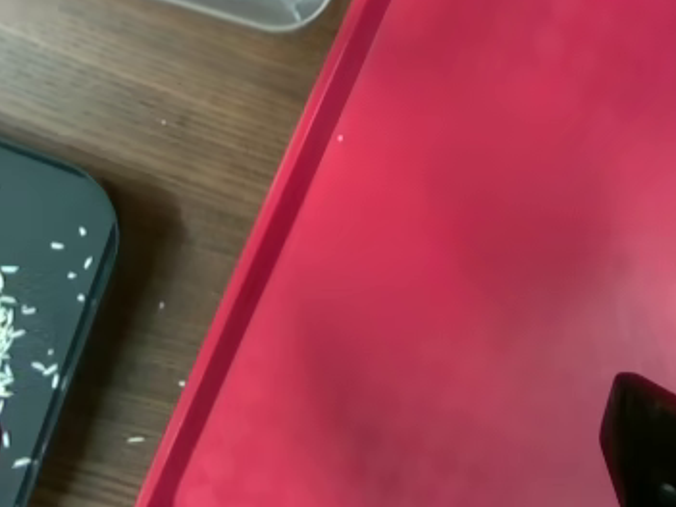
(1) distance left right from fingers to the shallow black rectangular tray near <54, 222>?
[A] left: 0.096 m
[B] right: 0.096 m
Solution: A
(2) How far must the end effector move forward until its tips are level with the shallow black rectangular tray near <54, 222>?
[A] 0.204 m
[B] 0.139 m
[C] 0.442 m
[D] 0.300 m
Solution: B
